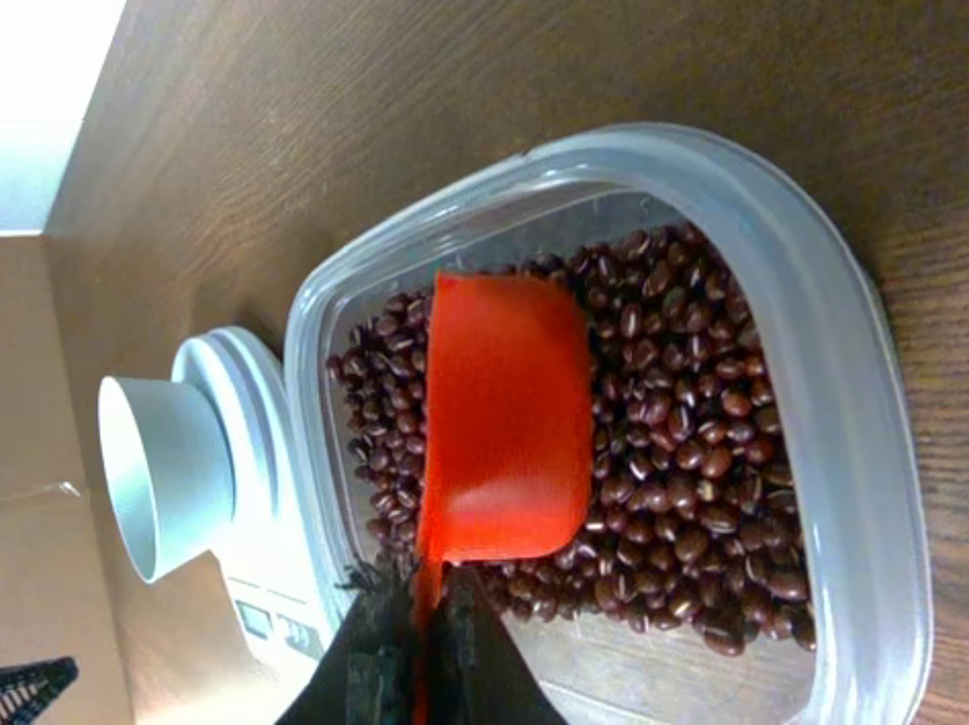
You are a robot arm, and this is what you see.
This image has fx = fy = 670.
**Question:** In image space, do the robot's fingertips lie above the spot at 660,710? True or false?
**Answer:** True.

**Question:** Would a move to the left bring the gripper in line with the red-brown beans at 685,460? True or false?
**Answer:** false

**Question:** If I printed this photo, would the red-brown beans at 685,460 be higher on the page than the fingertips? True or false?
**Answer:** True.

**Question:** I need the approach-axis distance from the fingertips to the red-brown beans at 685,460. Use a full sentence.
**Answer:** Only counting the approach direction, the red-brown beans at 685,460 is forward of the fingertip plane by 5.0 cm.

